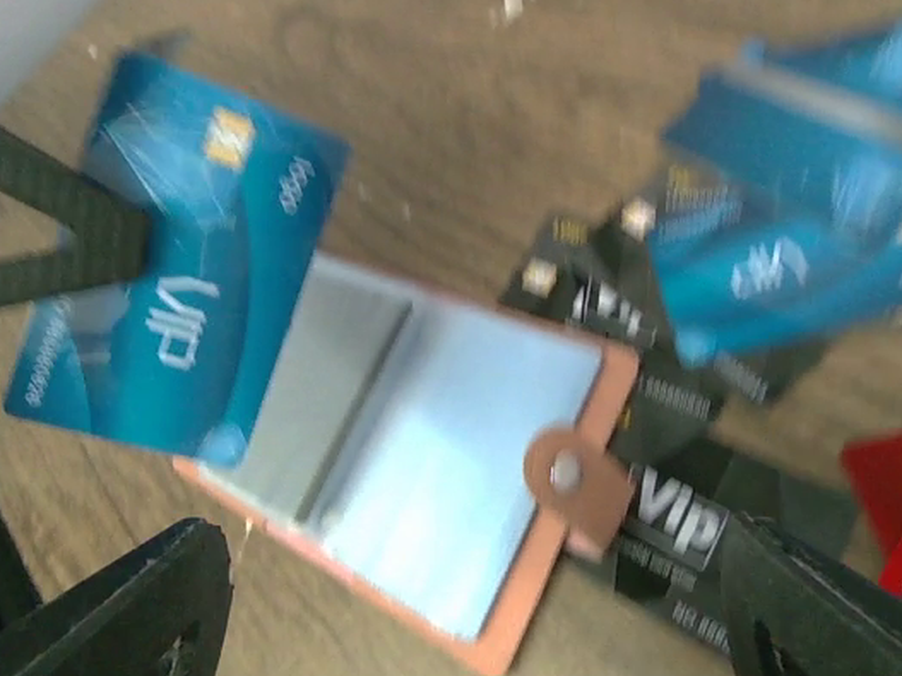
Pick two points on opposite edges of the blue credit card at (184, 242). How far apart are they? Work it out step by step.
Actual size ≈ 8.4 cm
Edges: (116, 441), (237, 93)
Apparent size = √((237 - 116)² + (441 - 93)²) = 368 px
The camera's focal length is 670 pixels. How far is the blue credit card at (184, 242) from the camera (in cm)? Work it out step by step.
Distance from the camera = focal length · actual size / apparent size = 670 · 8.4 / 368 = 15.3 cm
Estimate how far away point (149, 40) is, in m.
0.44
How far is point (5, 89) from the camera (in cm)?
52.5
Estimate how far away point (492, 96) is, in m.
0.29
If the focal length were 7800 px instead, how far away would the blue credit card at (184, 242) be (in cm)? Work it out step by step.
Distance from the camera = focal length · actual size / apparent size = 7800 · 8.4 / 368 = 178.0 cm
